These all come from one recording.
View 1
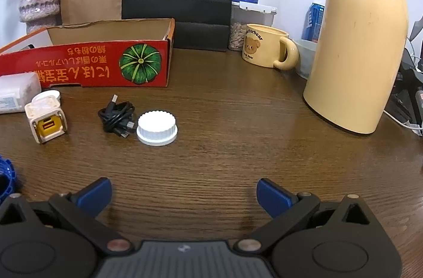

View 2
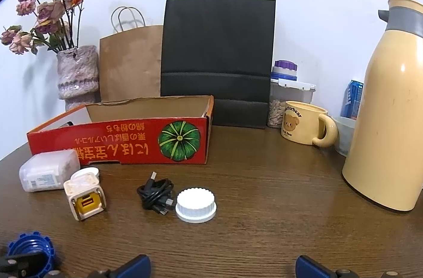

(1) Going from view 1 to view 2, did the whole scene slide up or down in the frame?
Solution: down
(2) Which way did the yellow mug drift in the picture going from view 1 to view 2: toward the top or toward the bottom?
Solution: toward the bottom
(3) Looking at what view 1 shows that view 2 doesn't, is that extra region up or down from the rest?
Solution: down
